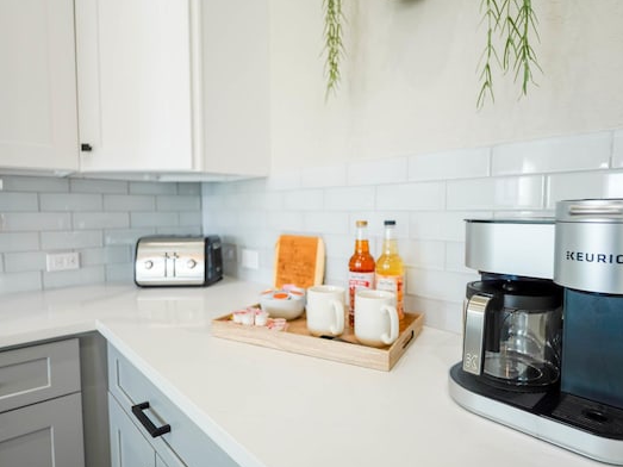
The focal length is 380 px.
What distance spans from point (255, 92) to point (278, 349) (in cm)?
103

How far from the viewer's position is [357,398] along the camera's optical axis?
2.20ft

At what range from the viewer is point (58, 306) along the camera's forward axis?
4.40ft

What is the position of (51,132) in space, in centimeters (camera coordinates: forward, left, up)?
(134, 90, 35)

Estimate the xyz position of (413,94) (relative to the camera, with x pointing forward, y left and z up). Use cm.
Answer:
(106, -29, 39)

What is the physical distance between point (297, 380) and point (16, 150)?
3.99 ft

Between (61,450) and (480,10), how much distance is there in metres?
1.68

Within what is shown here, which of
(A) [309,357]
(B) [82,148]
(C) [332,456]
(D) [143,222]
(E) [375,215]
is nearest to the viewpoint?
(C) [332,456]

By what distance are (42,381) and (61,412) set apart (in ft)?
0.37

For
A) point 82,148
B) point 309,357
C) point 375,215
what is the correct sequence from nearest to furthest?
point 309,357
point 375,215
point 82,148

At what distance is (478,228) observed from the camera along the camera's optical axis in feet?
2.10

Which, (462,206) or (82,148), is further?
(82,148)

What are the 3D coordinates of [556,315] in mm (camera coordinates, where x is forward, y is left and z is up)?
(632, -419, -139)

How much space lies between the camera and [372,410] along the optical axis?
629mm

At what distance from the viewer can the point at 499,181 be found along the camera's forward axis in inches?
35.6

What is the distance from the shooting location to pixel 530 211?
0.86 metres

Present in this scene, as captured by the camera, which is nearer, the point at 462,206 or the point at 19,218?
the point at 462,206

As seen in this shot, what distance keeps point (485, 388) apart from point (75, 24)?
5.56ft

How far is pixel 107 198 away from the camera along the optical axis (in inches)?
68.8

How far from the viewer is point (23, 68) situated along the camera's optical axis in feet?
4.17

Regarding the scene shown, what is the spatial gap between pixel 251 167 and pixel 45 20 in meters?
0.84

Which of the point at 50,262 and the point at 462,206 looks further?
the point at 50,262

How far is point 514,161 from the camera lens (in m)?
0.88
